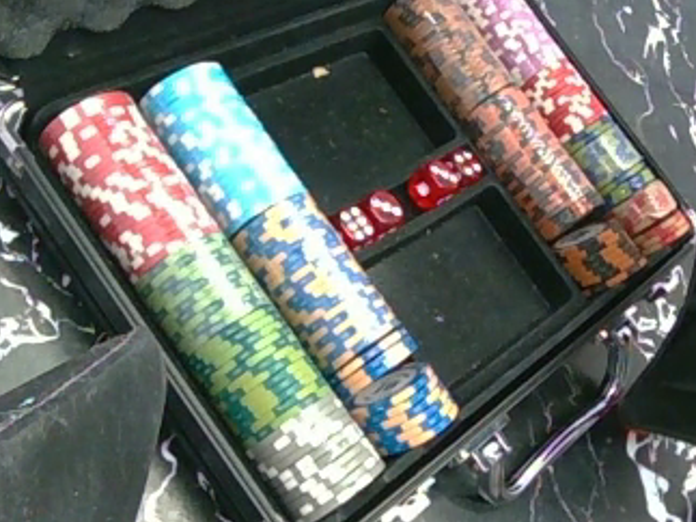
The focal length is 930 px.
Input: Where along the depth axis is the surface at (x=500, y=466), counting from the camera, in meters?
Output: 0.394m.
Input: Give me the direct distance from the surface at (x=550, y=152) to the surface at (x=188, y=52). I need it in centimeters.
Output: 17.7cm.
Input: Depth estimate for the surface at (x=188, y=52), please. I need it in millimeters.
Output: 395mm.
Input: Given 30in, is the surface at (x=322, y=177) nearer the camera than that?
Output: Yes.
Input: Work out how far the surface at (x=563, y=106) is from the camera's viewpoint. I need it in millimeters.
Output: 475mm.
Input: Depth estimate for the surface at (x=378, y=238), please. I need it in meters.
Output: 0.418m.
